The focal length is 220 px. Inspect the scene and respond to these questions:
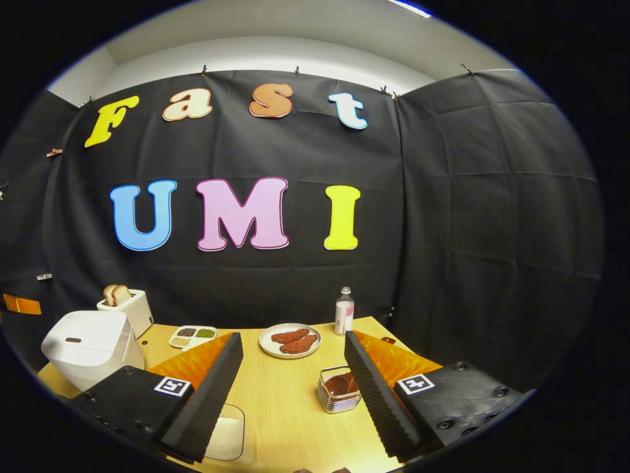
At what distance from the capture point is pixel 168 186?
66.2 centimetres

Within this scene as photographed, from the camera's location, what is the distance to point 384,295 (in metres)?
1.07

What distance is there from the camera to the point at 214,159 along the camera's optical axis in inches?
28.37

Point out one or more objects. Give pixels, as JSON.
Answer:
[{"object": "wire chopstick holder", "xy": [336, 393]}, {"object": "yellow table", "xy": [285, 408]}]

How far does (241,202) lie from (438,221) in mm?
921

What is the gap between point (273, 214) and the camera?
32.39 inches

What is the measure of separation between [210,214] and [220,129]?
42.1 centimetres

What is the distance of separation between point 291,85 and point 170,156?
75.2cm

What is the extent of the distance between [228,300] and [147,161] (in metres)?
0.76

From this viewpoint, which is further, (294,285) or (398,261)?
(398,261)

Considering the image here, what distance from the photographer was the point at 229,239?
767 millimetres

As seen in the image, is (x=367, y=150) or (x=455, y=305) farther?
(x=367, y=150)

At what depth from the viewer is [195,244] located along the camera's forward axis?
0.72 metres

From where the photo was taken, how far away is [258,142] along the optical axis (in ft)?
2.59

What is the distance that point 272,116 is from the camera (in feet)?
2.68

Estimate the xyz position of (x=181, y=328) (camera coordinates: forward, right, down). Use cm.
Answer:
(58.9, -48.2, 38.7)

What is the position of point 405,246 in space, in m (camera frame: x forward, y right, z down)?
(1.097, 0.505, 0.061)

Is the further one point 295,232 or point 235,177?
point 295,232
